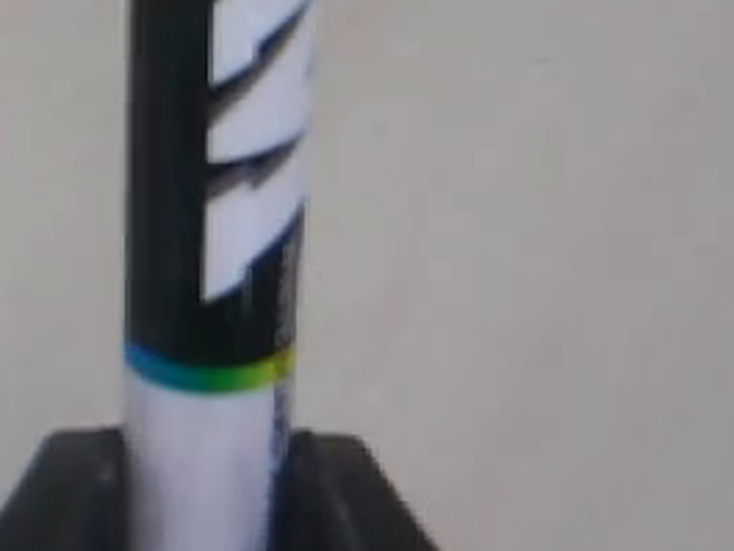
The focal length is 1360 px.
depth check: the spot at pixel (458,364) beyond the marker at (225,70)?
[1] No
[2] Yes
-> [2]
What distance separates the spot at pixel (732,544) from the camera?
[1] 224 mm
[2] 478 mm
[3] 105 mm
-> [1]
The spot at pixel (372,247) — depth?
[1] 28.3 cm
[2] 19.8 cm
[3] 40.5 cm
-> [2]
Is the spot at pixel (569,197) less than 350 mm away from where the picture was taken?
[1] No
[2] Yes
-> [2]
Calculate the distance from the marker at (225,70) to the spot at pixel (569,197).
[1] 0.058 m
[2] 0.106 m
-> [2]
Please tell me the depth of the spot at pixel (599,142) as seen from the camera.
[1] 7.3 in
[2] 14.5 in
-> [1]
